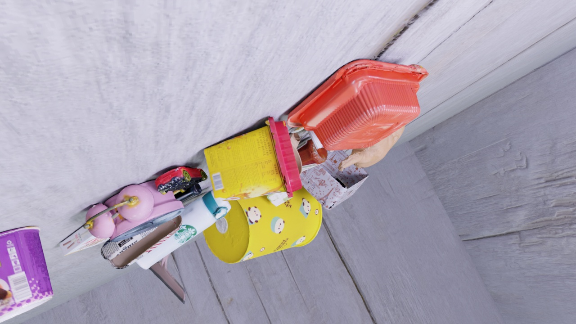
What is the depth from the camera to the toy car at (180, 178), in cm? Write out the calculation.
Edges: (157, 190), (204, 171)
True size parallel to the image plane ≈ 7.7 cm
Apparent size = √((204 - 157)² + (190 - 171)²) = 51 px
Focal length ≈ 410 px
Distance = focal length · true size / apparent size = 410 · 7.7 / 51 = 61.9 cm
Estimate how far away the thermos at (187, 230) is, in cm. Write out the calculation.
Edges: (137, 263), (225, 200)
True size parallel to the image plane ≈ 23.5 cm
Apparent size = √((225 - 137)² + (263 - 200)²) = 108 px
Distance = focal length · true size / apparent size = 410 · 23.5 / 108 = 89.2 cm
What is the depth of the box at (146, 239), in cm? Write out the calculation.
Edges: (101, 253), (181, 224)
True size parallel to the image plane ≈ 16.8 cm
Apparent size = √((181 - 101)² + (253 - 224)²) = 85 px
Distance = focal length · true size / apparent size = 410 · 16.8 / 85 = 81.0 cm
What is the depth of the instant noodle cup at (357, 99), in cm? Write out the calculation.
Edges: (316, 137), (422, 66)
True size parallel to the image plane ≈ 18.8 cm
Apparent size = √((422 - 316)² + (137 - 66)²) = 128 px
Distance = focal length · true size / apparent size = 410 · 18.8 / 128 = 60.2 cm
